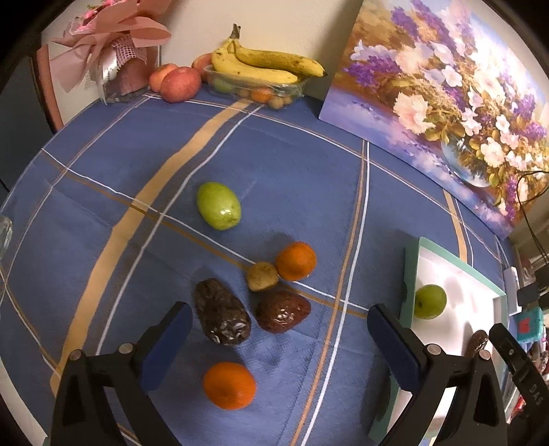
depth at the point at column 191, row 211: 19.9 cm.
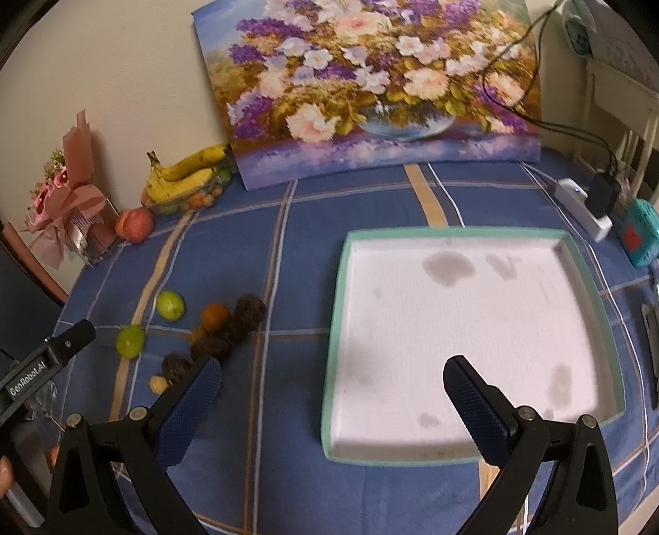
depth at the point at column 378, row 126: 38.4 cm.
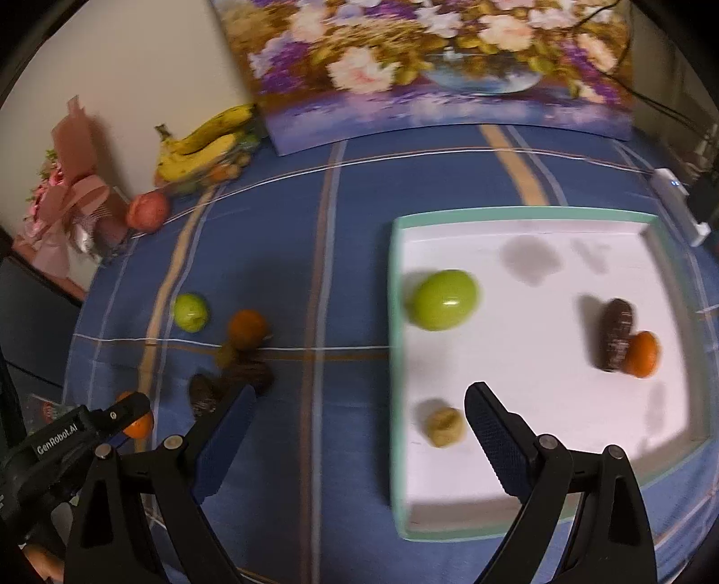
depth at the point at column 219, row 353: 21.7 cm.
